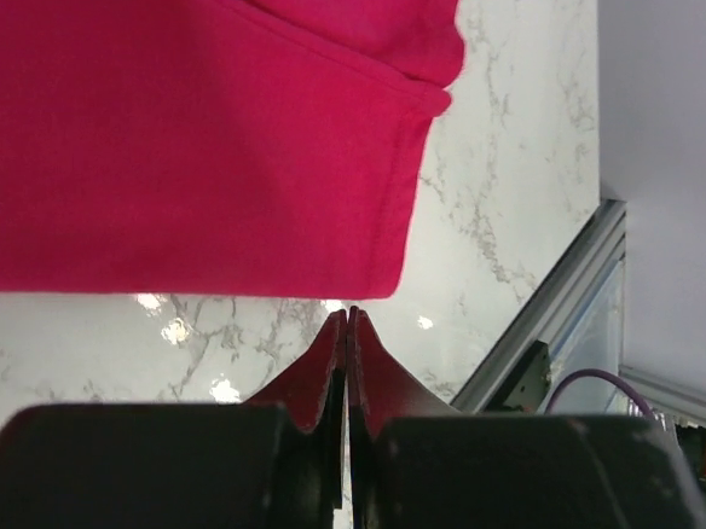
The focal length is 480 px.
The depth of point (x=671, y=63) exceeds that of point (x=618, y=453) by 378 mm.
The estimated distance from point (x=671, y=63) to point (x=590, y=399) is 391 mm.
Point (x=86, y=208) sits 139 mm from the camera.
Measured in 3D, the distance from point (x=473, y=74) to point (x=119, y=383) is 240 mm.
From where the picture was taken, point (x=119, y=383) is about 167 mm away.
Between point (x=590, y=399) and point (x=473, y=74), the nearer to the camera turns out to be point (x=473, y=74).
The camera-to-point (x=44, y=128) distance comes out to 127 mm.
